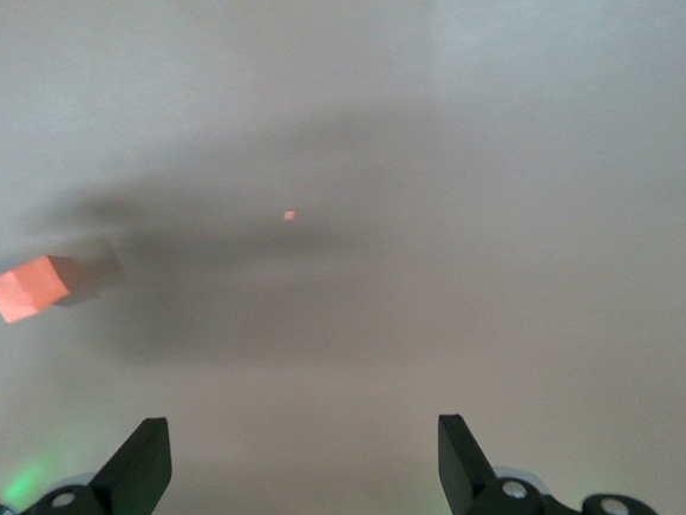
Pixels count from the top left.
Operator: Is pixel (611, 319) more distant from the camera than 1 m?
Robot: no
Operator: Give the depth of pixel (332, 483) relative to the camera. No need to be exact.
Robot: 0.70 m
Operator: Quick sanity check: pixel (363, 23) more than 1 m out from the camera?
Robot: no
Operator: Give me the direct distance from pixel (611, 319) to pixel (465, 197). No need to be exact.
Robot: 0.22 m
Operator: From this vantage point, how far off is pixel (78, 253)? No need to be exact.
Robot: 0.63 m
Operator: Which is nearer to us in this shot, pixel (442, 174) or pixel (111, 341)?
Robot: pixel (442, 174)
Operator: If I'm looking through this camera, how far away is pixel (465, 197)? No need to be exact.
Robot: 0.50 m
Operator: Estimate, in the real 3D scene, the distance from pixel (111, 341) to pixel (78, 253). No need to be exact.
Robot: 0.14 m
